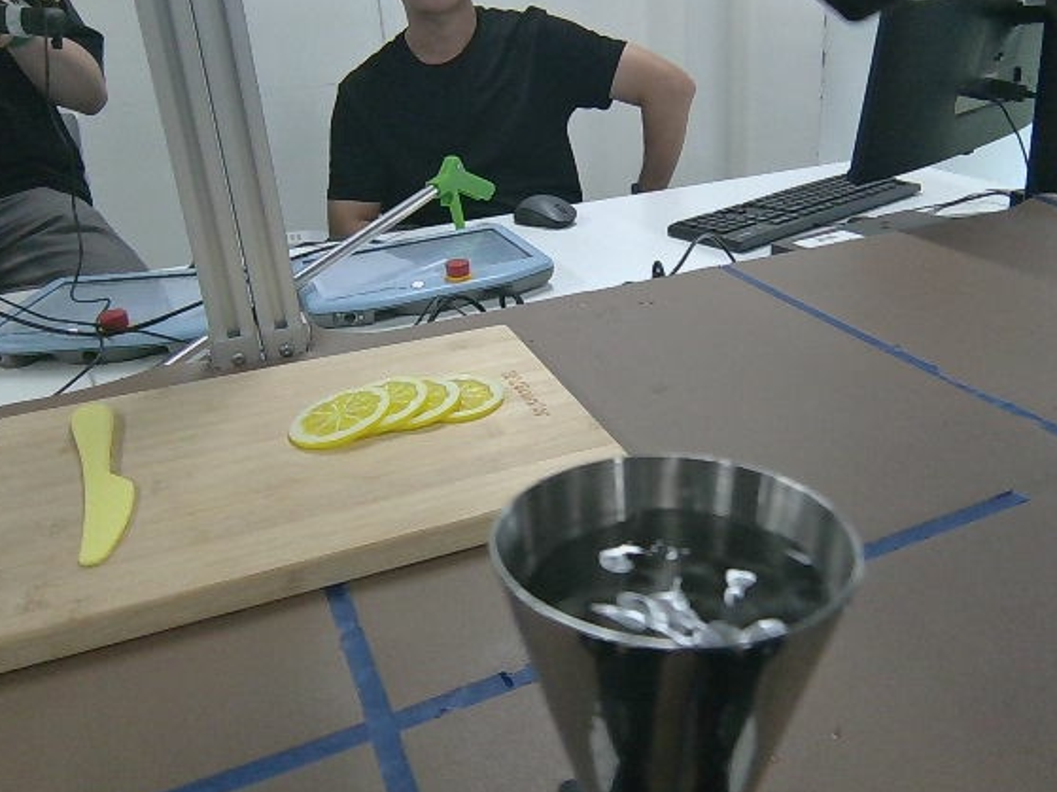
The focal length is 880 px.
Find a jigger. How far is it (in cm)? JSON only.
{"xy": [670, 724], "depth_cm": 10.5}
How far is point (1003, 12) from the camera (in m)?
0.99
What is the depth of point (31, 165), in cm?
140.6
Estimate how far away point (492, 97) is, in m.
1.59
